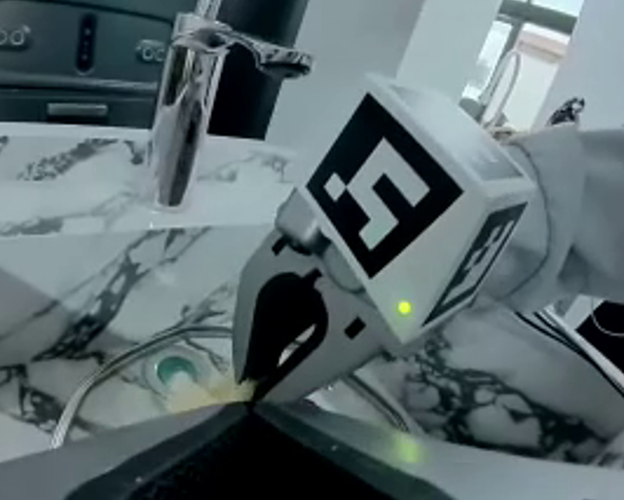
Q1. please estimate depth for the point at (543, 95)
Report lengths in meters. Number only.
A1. 4.196

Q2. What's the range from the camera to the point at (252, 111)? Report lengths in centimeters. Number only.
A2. 84.1

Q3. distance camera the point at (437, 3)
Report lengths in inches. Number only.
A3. 17.2

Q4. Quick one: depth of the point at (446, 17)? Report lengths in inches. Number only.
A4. 18.3

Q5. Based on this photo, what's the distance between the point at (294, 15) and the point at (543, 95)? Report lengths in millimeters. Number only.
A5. 4856

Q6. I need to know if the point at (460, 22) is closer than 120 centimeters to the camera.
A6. yes

